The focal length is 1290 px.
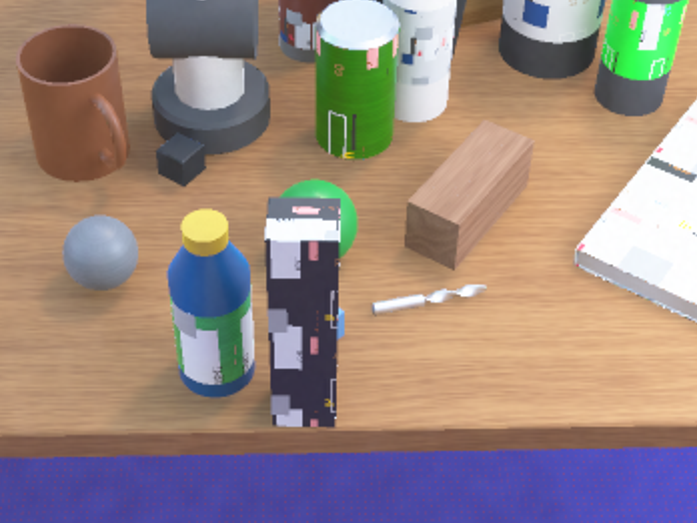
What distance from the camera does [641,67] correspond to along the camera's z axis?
1.09 m

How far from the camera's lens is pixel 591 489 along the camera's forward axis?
1607mm

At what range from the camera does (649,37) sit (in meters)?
1.07

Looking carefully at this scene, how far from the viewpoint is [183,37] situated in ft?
3.32

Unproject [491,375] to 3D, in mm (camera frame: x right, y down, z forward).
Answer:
(103, 82, 928)

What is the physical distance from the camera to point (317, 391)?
0.86 m

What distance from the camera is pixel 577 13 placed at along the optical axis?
44.02 inches

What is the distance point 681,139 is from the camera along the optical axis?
3.556 feet

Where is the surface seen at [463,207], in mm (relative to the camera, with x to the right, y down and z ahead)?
(87, -41, 978)

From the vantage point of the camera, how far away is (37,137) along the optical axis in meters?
1.04

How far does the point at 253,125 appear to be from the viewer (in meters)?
1.08
